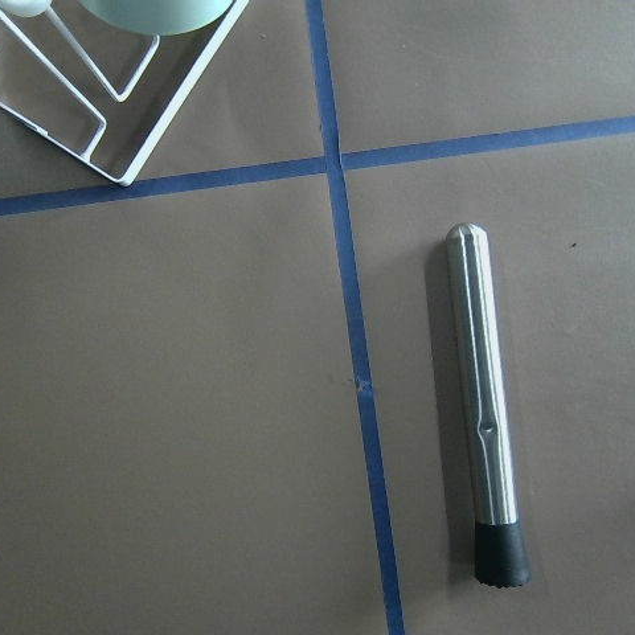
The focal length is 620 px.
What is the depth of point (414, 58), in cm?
36.3
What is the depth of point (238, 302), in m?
0.364
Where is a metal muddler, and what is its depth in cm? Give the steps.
Pixel: (500, 549)
Endpoints: (458, 226), (504, 586)
Span in pixels = √((504 − 458)² + (586 − 226)²) = 363 px
Actual span ≈ 20.9 cm
Distance from the camera = focal length × actual span ÷ span in pixels = 620 × 20.9 ÷ 363 = 35.7 cm
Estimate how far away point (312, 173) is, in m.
0.364
